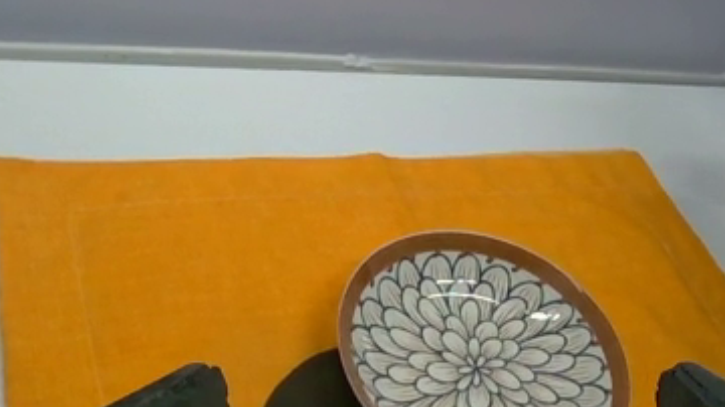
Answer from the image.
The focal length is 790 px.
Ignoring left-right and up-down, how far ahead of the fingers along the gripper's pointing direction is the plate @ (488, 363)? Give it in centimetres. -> 22.0 centimetres.
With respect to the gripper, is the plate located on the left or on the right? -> Right.
